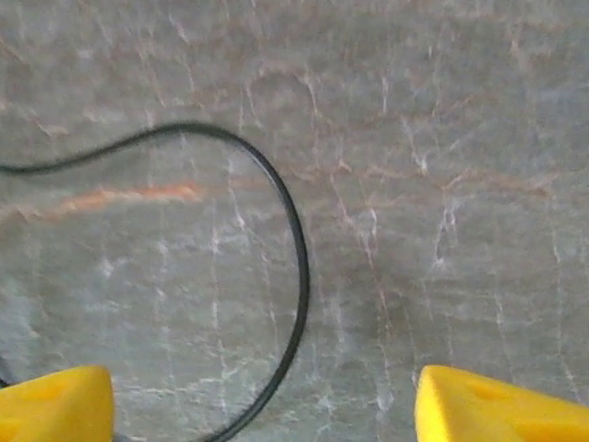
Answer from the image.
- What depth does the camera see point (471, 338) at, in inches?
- 6.3 in
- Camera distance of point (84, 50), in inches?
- 7.5 in
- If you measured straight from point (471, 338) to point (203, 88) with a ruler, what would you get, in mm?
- 121 mm
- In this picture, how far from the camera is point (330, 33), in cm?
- 17.8 cm
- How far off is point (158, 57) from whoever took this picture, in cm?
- 18.6 cm
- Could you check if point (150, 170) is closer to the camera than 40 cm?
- yes
